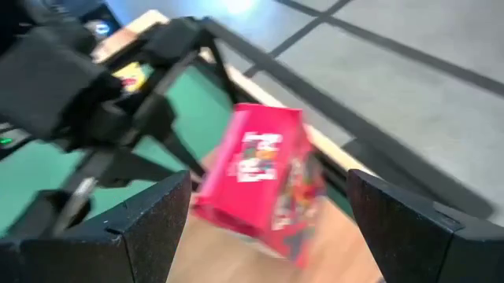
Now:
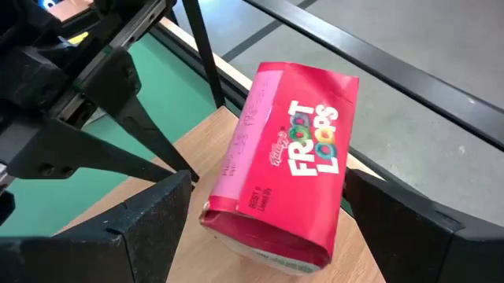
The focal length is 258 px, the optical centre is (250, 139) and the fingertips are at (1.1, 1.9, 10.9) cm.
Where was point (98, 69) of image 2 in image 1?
[149, 110]
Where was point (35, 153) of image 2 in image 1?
[111, 171]
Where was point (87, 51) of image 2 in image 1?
[141, 97]
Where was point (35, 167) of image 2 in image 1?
[110, 181]
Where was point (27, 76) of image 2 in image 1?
[106, 121]
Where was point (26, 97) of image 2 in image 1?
[106, 134]
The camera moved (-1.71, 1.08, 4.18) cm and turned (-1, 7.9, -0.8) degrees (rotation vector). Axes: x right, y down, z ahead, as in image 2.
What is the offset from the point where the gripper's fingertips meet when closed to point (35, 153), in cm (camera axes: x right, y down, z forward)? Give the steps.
In image 1: (111, 171)
Lens distortion: small, but the point shifts too little to triangulate reliably
Estimated depth ≈ 11.2 cm
Right of the camera ≈ -9.5 cm
Down from the camera ≈ 0.6 cm
From the fingertips = (right, down, depth) − fingertips = (-9.5, 0.6, 11.2) − (1.1, 1.9, 10.9) = (-10.6, -1.3, 0.3) cm
Between the fingers? no
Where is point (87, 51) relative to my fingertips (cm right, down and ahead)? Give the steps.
In image 1: (141, 97)
Lens distortion: small
Corrected for the turn = (141, 97) rotated by (1, -7.9, 0.8) degrees = (96, 87)
Shift in y = 87 − 51 = 36 px
Pixels from centre = 87 − 139 = -52 px
Depth = (focal length × move down − pixels from centre × move ahead) ÷ shift = (258 × 1.08 − (-52) × 4.18) ÷ 36 = (278.64 − (-217.36)) ÷ 36 = 496 ÷ 36 = 13.8 cm
Right of the camera = (x − centre x) × depth ÷ focal length = (87 − 250) × 13.8 ÷ 258 = -8.7 cm
Down from the camera = (y − centre y) × depth ÷ focal length = (51 − 139) × 13.8 ÷ 258 = -4.7 cm
From the fingertips = (right, down, depth) − fingertips = (-8.7, -4.7, 13.8) − (1.1, 1.9, 10.9) = (-9.8, -6.6, 2.9) cm
Between the fingers? no
